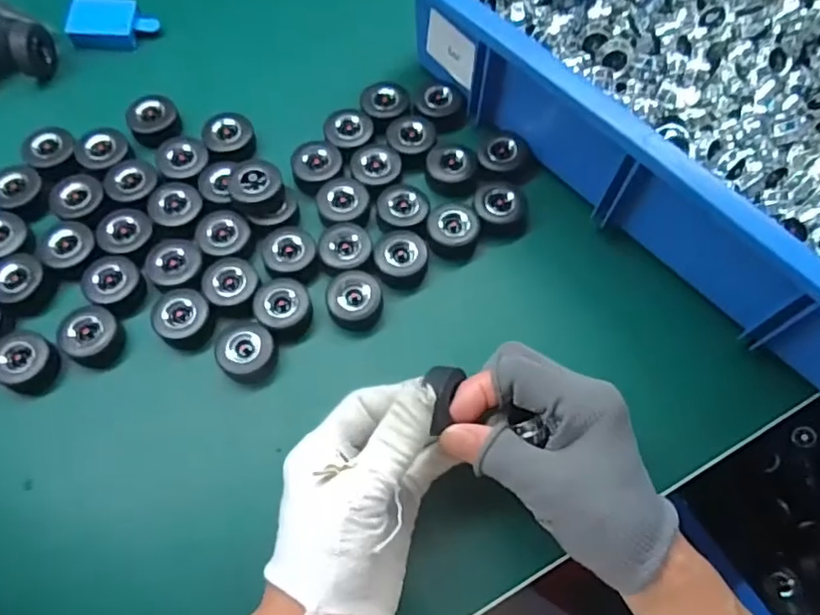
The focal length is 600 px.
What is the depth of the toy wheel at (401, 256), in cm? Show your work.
Opposite edges: (401, 231), (401, 288)
Real size ≈ 4.0 cm
Size in pixels = 288 − 231 = 57 px
Depth = focal length × real size / size in pixels = 600 × 4.0 / 57 = 42.1 cm
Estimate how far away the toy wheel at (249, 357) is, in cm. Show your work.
Opposite edges: (214, 353), (277, 353)
Real size ≈ 4.2 cm
Size in pixels = 277 − 214 = 63 px
Depth = focal length × real size / size in pixels = 600 × 4.2 / 63 = 40.0 cm
